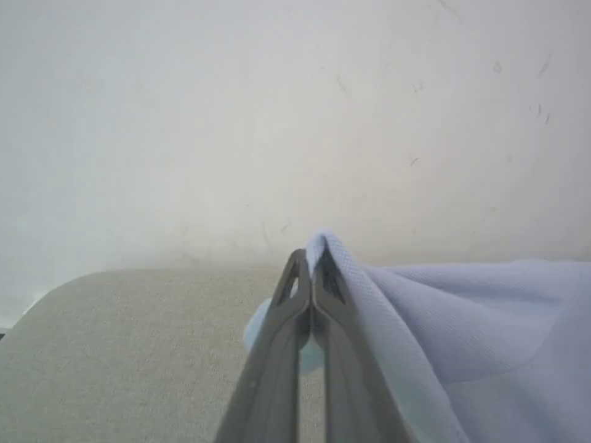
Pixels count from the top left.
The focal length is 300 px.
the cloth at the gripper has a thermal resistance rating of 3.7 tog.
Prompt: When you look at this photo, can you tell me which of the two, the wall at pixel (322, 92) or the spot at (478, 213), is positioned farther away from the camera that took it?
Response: the spot at (478, 213)

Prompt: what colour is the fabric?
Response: pale lavender blue

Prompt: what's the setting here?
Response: a flat greyish-beige surface in front of a plain whitish wall.

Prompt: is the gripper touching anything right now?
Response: yes, it is

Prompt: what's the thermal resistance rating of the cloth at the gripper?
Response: 3.7 tog

